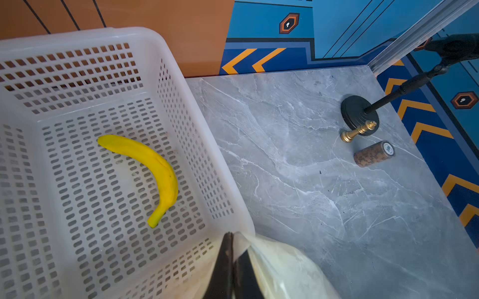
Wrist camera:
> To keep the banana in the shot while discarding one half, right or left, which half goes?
right
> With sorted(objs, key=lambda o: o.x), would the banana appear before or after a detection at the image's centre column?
before
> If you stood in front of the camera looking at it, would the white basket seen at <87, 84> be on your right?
yes
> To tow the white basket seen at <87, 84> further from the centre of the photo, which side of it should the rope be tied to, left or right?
left
